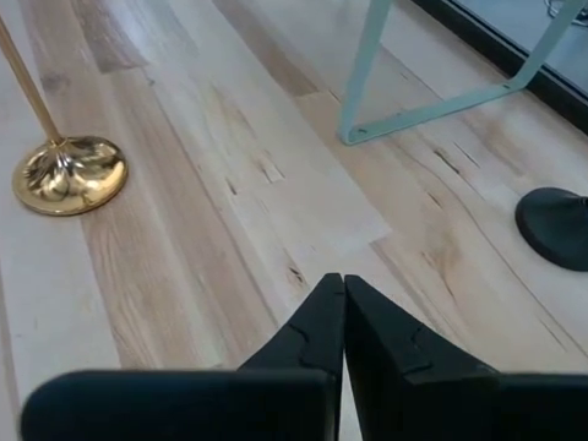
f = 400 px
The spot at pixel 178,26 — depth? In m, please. 0.382 meters
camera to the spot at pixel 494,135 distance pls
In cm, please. 33.1 centimeters
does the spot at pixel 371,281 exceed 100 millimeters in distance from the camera yes
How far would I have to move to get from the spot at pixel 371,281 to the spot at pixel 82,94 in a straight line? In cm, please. 25.9 centimeters
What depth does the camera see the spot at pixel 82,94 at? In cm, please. 31.1 centimeters
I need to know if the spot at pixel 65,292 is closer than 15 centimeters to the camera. no
